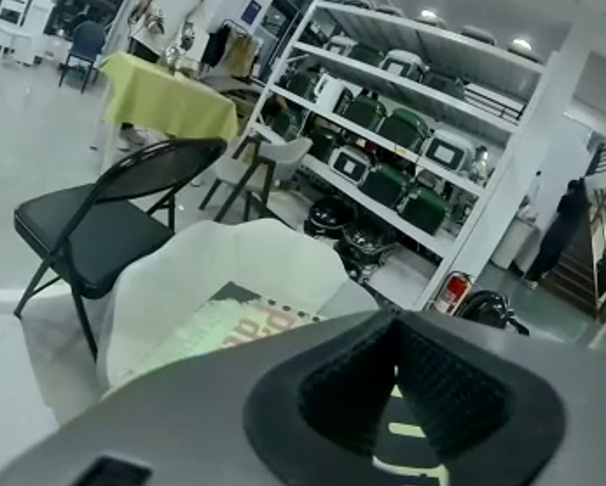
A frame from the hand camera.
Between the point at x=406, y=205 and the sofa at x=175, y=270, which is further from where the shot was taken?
The point at x=406, y=205

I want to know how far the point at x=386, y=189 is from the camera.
Approx. 1.68 meters

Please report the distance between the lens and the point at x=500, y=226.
Approx. 1.55 meters

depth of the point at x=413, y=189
Approx. 1.60 meters

